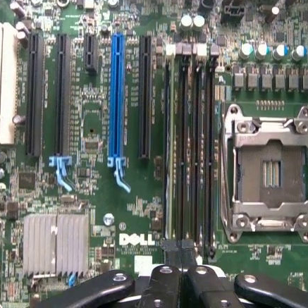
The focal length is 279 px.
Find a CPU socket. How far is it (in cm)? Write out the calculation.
Location: (271, 174)
Edges: (272, 117), (272, 230)
Size in pixels = 230 - 117 = 113 px
True size ≈ 8.5 cm
Distance = focal length · true size / size in pixels = 279 · 8.5 / 113 = 21.0 cm
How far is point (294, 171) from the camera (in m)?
0.21
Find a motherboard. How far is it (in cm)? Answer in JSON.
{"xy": [95, 110], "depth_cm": 21.2}
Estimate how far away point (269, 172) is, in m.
0.21
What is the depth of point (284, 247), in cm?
21.1
